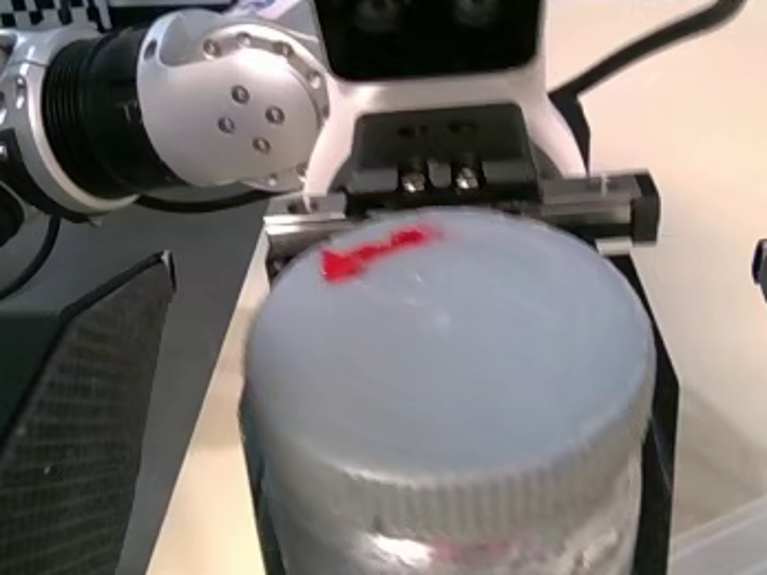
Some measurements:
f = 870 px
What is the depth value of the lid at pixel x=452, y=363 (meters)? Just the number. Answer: 0.096
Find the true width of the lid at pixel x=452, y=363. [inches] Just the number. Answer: 1.8
